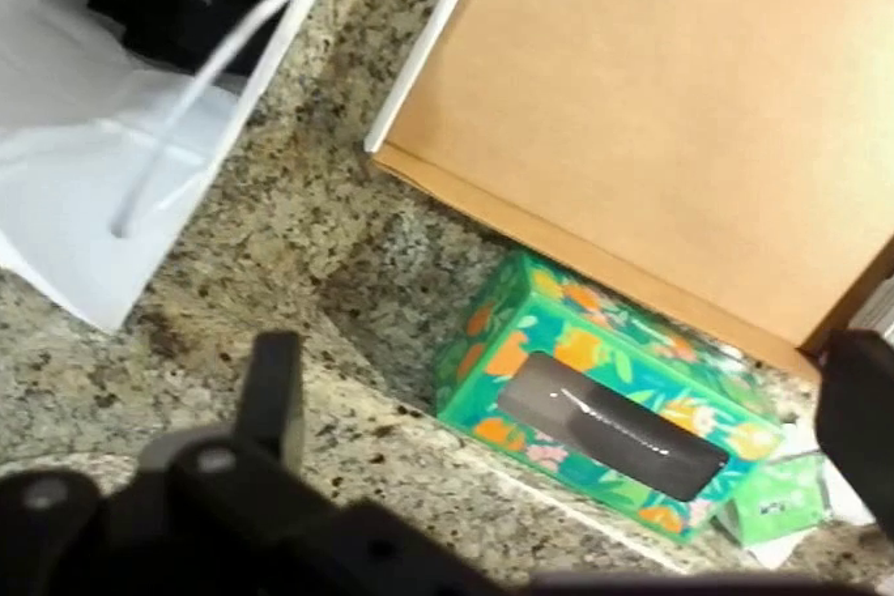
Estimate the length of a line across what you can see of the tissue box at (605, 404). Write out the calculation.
Actual span ~ 13.9 cm
Edge pixels: (565, 484), (652, 315)
Span in the image = sqrt((652 - 565)**2 + (484 - 315)**2) = 190 px
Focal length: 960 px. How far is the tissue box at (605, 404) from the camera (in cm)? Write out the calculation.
Distance = focal length * actual span / span in the image = 960 * 13.9 / 190 = 70.2 cm
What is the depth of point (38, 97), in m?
0.51
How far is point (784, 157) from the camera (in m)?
0.69
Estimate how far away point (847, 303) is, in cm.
74.1
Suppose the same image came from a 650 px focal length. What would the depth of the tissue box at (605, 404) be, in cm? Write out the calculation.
Distance = focal length * actual span / span in the image = 650 * 13.9 / 190 = 47.6 cm
